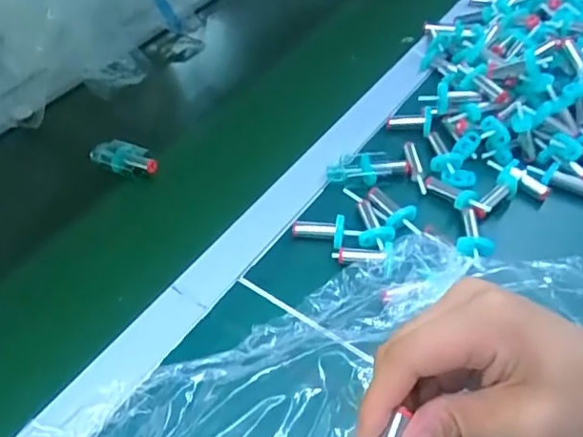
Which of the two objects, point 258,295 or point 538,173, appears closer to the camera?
point 258,295

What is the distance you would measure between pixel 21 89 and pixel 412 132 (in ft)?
1.433

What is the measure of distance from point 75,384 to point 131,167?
226 mm

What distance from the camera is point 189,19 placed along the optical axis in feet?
2.450

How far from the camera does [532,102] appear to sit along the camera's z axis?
1.829ft

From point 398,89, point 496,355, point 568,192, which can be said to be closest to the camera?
point 496,355

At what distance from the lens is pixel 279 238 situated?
1.592 feet

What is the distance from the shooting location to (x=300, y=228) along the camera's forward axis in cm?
48.1

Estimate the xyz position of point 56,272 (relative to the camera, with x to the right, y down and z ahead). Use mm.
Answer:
(-378, 87, 876)

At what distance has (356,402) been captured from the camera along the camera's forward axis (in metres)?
0.353

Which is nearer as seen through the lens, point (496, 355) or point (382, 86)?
point (496, 355)

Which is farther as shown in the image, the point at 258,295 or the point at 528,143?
the point at 528,143

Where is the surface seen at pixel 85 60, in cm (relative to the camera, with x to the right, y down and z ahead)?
(-23.0, -17.6, 61.0)

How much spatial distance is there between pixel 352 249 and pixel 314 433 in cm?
16.4

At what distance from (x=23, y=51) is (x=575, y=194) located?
23.11 inches

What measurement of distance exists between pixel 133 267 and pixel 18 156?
246 millimetres

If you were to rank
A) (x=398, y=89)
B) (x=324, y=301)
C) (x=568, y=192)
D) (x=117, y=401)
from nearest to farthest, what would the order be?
1. (x=117, y=401)
2. (x=324, y=301)
3. (x=568, y=192)
4. (x=398, y=89)

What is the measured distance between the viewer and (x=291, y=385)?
1.189 feet

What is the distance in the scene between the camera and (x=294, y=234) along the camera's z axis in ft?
1.582

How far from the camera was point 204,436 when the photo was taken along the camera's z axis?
1.161 ft

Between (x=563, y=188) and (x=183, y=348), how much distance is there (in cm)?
37.1

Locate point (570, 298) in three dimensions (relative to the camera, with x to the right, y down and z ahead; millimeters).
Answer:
(203, 58, 403)

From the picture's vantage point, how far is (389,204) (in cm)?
50.0
